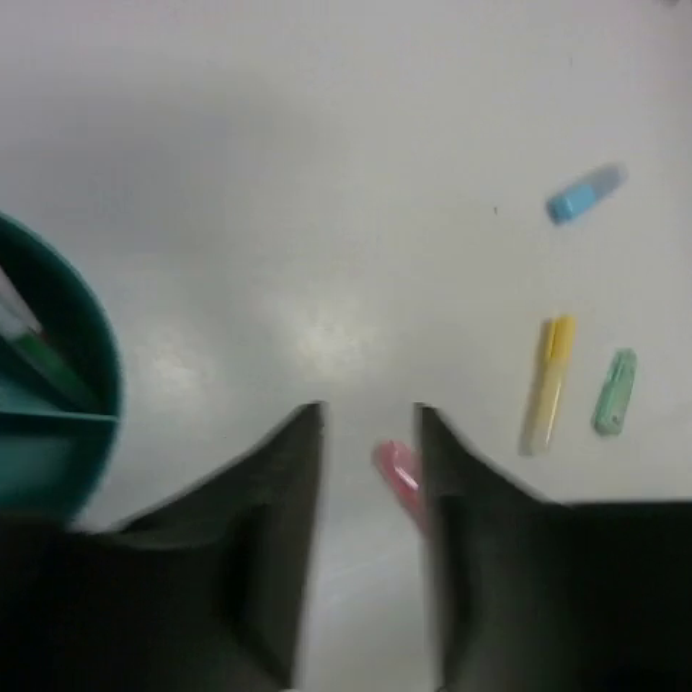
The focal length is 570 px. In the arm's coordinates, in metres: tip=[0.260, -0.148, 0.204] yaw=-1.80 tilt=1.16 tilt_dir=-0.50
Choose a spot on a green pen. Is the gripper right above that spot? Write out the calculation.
Green pen: pixel (49, 368)
Spot straight below the gripper: (188, 445)
Gap right in the image ≈ -0.072 m
Gap up in the image ≈ 0.026 m
Image right, in the arm's axes = (cos(yaw), sin(yaw)) = (cos(-1.80), sin(-1.80)) = (-0.227, -0.974)
Image up, in the arm's axes = (-sin(yaw), cos(yaw)) = (0.974, -0.227)
Move = gap right * image right + gap up * image up = -0.072 * (-0.227, -0.974) + 0.026 * (0.974, -0.227) = (0.042, 0.064) m
New position = tip + move = (0.260, -0.148) + (0.042, 0.064) = (0.302, -0.084) m
Length of the move = sqrt(0.042^2 + 0.064^2) = 0.077 m
Lined up (within 0.02 m)? 0.077 >= 0.02, so no
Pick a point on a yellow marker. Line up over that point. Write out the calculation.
Yellow marker: pixel (549, 381)
Spot straight below the gripper: (188, 445)
Gap right in the image ≈ 0.283 m
Gap up in the image ≈ 0.057 m
Image right, in the arm's axes = (cos(yaw), sin(yaw)) = (cos(-1.80), sin(-1.80)) = (-0.227, -0.974)
Image up, in the arm's axes = (-sin(yaw), cos(yaw)) = (0.974, -0.227)
Move = gap right * image right + gap up * image up = 0.283 * (-0.227, -0.974) + 0.057 * (0.974, -0.227) = (-0.009, -0.289) m
New position = tip + move = (0.260, -0.148) + (-0.009, -0.289) = (0.251, -0.437) m
Length of the move = sqrt((-0.009)^2 + (-0.289)^2) = 0.289 m
Lined up before the move (within 0.02 m)? 0.289 >= 0.02, so no
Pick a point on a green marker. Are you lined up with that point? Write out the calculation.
Green marker: pixel (614, 394)
Spot straight below the gripper: (188, 445)
Gap right in the image ≈ 0.366 m
Gap up in the image ≈ 0.050 m
Image right, in the arm's axes = (cos(yaw), sin(yaw)) = (cos(-1.80), sin(-1.80)) = (-0.227, -0.974)
Image up, in the arm's axes = (-sin(yaw), cos(yaw)) = (0.974, -0.227)
Move = gap right * image right + gap up * image up = 0.366 * (-0.227, -0.974) + 0.050 * (0.974, -0.227) = (-0.034, -0.368) m
New position = tip + move = (0.260, -0.148) + (-0.034, -0.368) = (0.226, -0.516) m
Length of the move = sqrt((-0.034)^2 + (-0.368)^2) = 0.370 m
Lined up (within 0.02 m)? 0.370 >= 0.02, so no
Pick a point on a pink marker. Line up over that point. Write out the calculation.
Pink marker: pixel (401, 470)
Spot straight below the gripper: (188, 445)
Gap right in the image ≈ 0.139 m
Gap up in the image ≈ -0.015 m
Image right, in the arm's axes = (cos(yaw), sin(yaw)) = (cos(-1.80), sin(-1.80)) = (-0.227, -0.974)
Image up, in the arm's axes = (-sin(yaw), cos(yaw)) = (0.974, -0.227)
Move = gap right * image right + gap up * image up = 0.139 * (-0.227, -0.974) + (-0.015) * (0.974, -0.227) = (-0.046, -0.132) m
New position = tip + move = (0.260, -0.148) + (-0.046, -0.132) = (0.214, -0.280) m
Length of the move = sqrt((-0.046)^2 + (-0.132)^2) = 0.140 m
Lined up before the move (within 0.02 m)? 0.140 >= 0.02, so no
